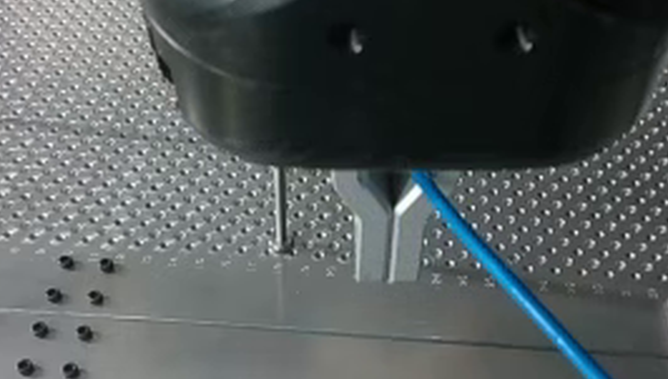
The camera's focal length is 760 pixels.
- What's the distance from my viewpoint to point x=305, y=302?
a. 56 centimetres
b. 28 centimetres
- a
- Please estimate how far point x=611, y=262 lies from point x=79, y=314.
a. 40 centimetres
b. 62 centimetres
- a
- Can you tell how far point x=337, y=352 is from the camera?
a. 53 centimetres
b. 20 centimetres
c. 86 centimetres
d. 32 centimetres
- a
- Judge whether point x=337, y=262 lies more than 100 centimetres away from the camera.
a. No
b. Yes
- a
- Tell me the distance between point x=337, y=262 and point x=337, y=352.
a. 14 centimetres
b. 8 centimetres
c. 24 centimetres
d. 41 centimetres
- b
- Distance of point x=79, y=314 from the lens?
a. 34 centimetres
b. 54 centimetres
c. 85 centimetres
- b
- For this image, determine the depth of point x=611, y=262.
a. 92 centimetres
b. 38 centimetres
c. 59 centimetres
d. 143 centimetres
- c
